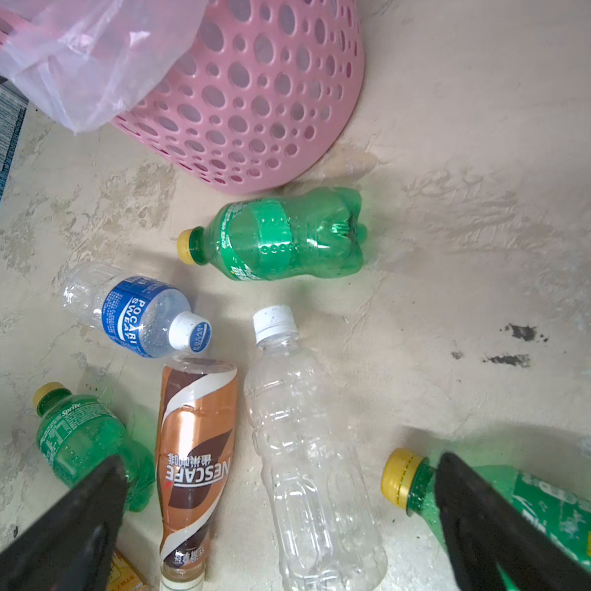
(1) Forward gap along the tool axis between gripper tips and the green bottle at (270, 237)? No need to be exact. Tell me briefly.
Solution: 163 mm or so.
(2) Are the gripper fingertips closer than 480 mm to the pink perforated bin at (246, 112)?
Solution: Yes.
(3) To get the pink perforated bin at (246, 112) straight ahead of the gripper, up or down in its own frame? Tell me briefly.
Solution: Move up.
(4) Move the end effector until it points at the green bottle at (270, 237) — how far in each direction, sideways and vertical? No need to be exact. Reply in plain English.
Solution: 4 mm to the left and 14 mm up in the end effector's frame.
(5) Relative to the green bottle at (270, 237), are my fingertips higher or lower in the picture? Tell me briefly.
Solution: The fingertips are lower in the picture.
